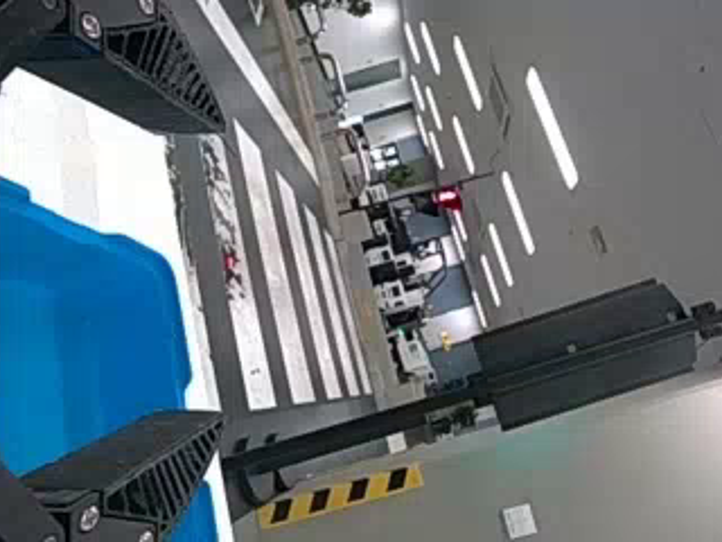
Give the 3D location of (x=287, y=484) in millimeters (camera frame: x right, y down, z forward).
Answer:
(-399, 1180, 2751)

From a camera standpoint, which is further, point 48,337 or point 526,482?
point 526,482

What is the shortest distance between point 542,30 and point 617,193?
64.75 inches

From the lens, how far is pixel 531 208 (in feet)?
19.451

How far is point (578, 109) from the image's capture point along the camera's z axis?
387.1cm

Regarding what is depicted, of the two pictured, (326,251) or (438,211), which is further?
(438,211)

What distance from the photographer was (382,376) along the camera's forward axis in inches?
281.42

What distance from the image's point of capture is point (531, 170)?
217.19 inches

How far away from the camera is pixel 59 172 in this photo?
1.592 ft

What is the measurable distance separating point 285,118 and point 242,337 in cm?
395.8

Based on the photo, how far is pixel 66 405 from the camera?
40.2cm

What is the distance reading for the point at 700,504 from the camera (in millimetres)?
1991

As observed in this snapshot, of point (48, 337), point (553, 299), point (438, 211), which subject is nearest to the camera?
point (48, 337)

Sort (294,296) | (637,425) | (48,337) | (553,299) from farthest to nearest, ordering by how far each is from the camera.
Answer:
(553,299), (294,296), (637,425), (48,337)

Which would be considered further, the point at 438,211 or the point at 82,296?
the point at 438,211

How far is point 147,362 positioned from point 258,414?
2420 mm

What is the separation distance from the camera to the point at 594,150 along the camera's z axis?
12.453ft

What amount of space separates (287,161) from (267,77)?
1.082 meters

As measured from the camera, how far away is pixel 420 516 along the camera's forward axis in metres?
2.226

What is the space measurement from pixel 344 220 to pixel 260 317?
435.5 centimetres

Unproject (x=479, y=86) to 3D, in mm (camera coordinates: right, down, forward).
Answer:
(1602, -2481, 6463)

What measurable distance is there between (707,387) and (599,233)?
91.68 inches

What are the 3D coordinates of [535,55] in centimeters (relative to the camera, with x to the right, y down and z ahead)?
(164.0, -202.2, 443.5)
